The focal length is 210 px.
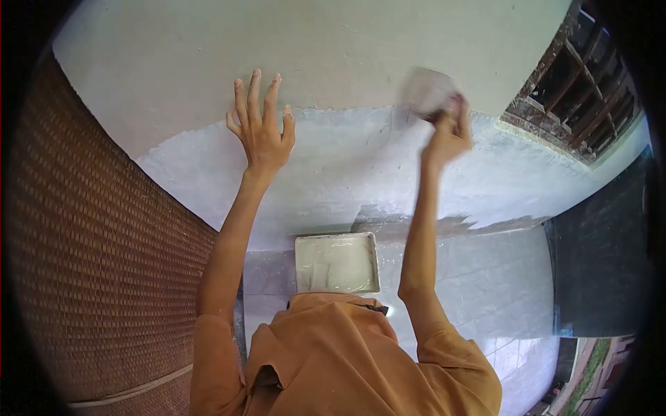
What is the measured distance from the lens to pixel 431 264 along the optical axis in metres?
0.343

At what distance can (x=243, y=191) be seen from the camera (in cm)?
31.5

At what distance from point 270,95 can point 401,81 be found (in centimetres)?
20.7

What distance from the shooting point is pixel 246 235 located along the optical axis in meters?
0.309

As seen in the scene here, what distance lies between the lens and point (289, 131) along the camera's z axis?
0.306 metres

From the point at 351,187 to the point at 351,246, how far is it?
37.6 cm

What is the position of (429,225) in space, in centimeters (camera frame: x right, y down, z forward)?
(16.4, 2.1, 33.5)

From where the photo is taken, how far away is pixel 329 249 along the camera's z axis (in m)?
0.946

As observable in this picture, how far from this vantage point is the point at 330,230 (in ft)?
3.716

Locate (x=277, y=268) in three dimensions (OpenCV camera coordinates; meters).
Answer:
(-0.368, 0.373, 1.368)

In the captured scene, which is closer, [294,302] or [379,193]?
[294,302]

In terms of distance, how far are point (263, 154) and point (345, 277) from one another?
28.51 inches

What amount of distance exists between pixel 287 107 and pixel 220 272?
27.0 cm

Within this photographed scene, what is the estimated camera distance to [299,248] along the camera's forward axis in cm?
92.3

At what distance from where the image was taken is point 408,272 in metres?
0.367

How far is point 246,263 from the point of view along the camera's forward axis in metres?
1.315

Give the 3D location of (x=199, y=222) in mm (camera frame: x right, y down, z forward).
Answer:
(-659, 46, 905)

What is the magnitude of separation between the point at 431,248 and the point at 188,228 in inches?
38.27

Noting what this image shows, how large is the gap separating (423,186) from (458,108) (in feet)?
0.483
